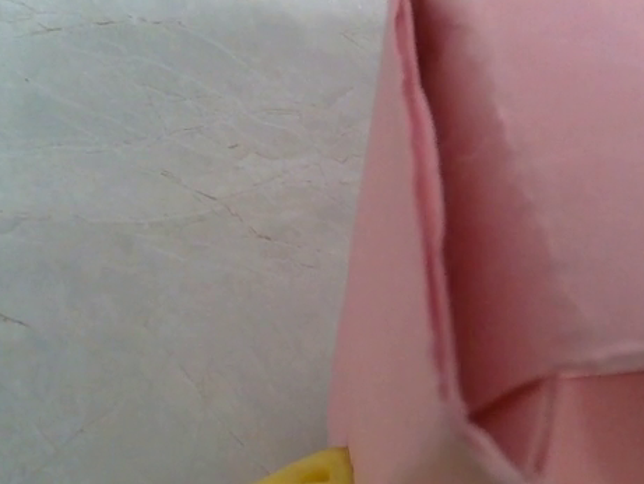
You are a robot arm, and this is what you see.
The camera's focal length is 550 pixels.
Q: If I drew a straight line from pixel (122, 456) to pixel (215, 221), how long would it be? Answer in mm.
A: 63 mm
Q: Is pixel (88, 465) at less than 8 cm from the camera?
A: no
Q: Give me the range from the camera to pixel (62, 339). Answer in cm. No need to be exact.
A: 13 cm
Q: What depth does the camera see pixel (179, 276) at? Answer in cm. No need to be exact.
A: 14 cm
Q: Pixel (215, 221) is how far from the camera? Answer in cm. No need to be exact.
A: 15 cm
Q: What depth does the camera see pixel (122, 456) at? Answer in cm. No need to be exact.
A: 13 cm
